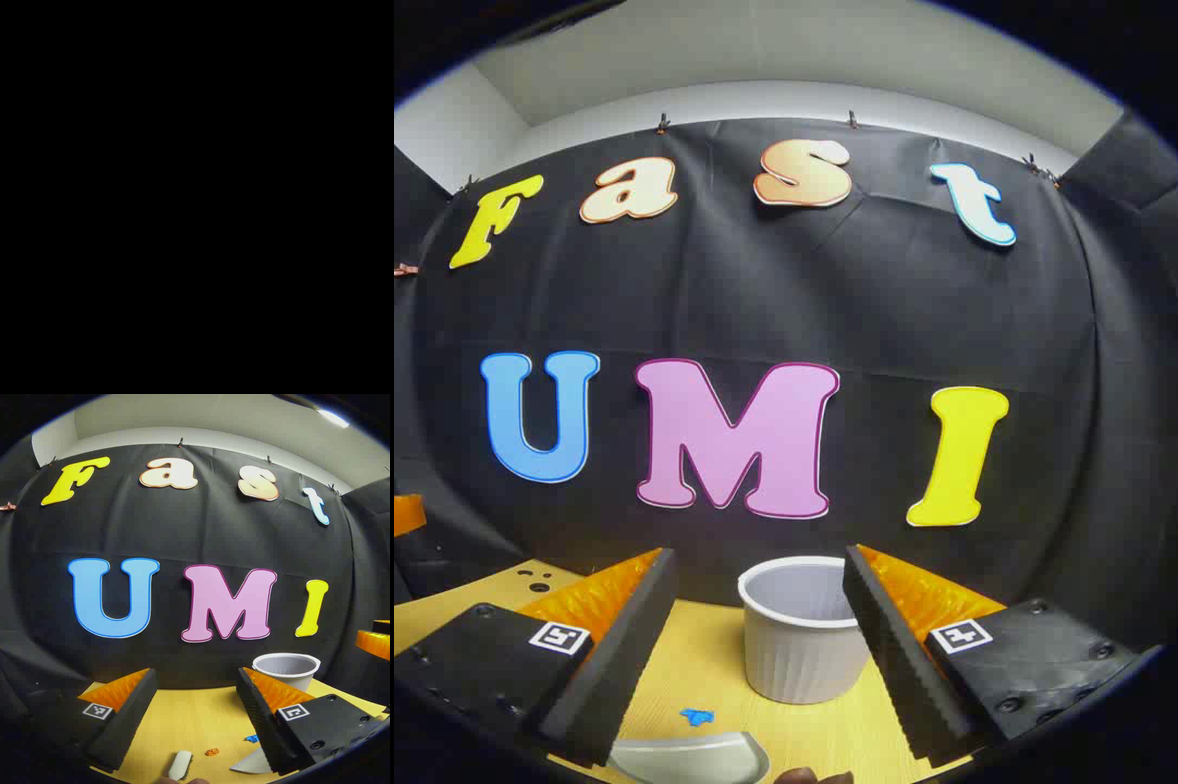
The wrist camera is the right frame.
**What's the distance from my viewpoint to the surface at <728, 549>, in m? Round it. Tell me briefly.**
That's 0.61 metres.

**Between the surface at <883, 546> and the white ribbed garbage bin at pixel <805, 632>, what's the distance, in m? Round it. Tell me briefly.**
I get 0.34 metres.

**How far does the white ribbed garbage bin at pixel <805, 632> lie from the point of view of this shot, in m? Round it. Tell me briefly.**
Maybe 0.29 metres.

